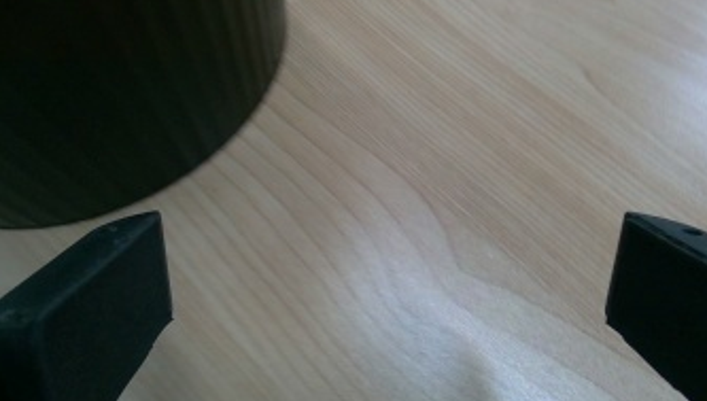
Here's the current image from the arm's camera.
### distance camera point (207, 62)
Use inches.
6.0 in.

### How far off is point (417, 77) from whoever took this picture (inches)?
8.1 in.

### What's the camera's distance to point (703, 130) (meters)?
0.190 m.

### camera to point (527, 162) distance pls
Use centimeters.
18.4 cm.

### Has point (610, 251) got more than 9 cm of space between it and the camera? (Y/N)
Y.

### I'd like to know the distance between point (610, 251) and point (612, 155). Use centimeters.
4.2 cm.

